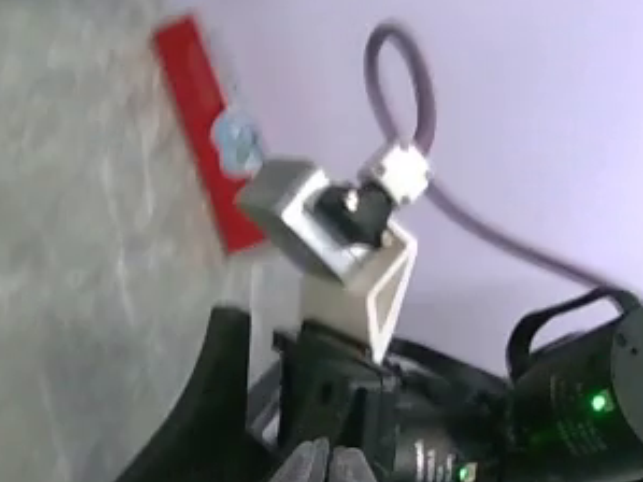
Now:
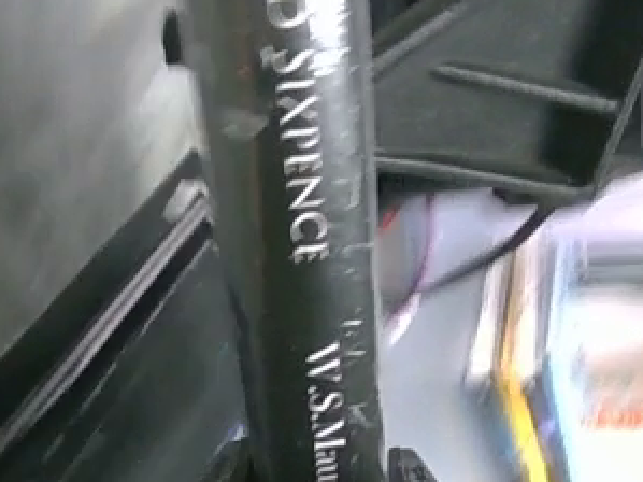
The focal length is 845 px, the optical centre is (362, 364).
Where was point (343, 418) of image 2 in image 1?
moved
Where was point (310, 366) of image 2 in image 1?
moved
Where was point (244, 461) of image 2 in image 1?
on the gripper
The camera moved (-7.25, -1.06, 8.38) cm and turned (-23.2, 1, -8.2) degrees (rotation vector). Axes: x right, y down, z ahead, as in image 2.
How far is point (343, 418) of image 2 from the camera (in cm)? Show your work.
In image 1: it moved, so can't triangulate
Depth ~ 10.9 cm
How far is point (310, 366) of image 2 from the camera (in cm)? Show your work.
In image 1: it moved, so can't triangulate
Depth ~ 10.5 cm
